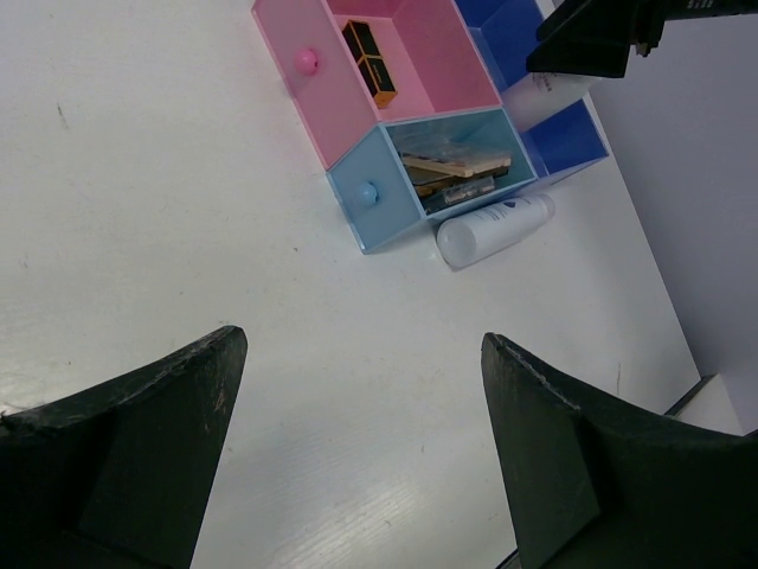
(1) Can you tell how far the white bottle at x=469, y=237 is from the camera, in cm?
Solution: About 40.1 cm.
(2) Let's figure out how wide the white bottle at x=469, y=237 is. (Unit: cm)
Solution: About 4.1 cm.
